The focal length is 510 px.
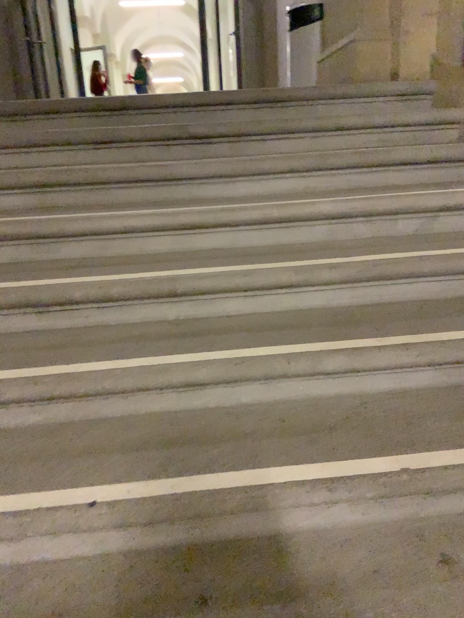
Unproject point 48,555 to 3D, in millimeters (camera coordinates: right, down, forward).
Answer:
(-392, 544, 1105)

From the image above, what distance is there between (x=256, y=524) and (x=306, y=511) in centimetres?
12

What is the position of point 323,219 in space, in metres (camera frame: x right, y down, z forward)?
(0.35, -0.31, 1.91)

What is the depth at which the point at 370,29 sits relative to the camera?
2.75 m

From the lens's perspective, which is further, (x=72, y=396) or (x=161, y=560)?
(x=72, y=396)

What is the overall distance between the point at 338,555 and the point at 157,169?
158 centimetres

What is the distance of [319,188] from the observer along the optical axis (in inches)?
81.3

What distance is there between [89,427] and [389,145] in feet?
5.90

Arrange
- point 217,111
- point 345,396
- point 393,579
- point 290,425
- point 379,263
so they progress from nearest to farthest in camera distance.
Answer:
point 393,579 → point 290,425 → point 345,396 → point 379,263 → point 217,111

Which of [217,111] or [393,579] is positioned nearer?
[393,579]

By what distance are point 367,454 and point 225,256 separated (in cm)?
84

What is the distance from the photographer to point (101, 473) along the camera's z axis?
114cm

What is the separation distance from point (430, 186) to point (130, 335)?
1.40 meters

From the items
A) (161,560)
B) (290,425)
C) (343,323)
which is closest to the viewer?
(161,560)

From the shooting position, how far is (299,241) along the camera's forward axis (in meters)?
1.81

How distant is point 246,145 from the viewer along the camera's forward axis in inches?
90.3

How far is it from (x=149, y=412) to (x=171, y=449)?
16 centimetres

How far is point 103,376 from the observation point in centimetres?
131

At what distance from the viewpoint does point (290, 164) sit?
7.29 ft

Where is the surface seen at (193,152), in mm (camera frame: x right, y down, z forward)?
(-161, -644, 2205)

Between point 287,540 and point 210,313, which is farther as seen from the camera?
point 210,313

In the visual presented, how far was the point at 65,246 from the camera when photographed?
1.81 meters

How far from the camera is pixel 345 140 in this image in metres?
2.35
